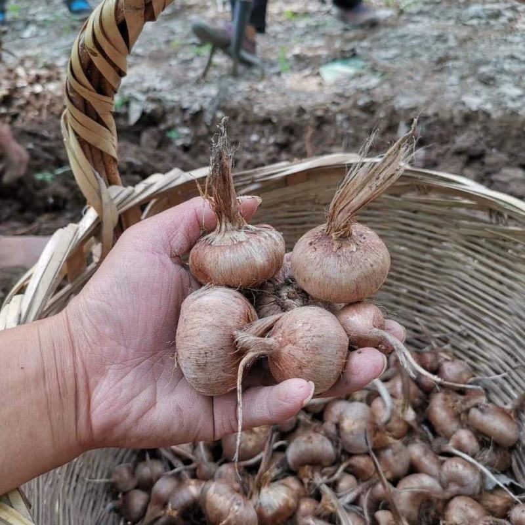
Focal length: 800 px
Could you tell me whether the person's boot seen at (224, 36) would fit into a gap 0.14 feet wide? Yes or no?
no
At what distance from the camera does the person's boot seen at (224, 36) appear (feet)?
10.2
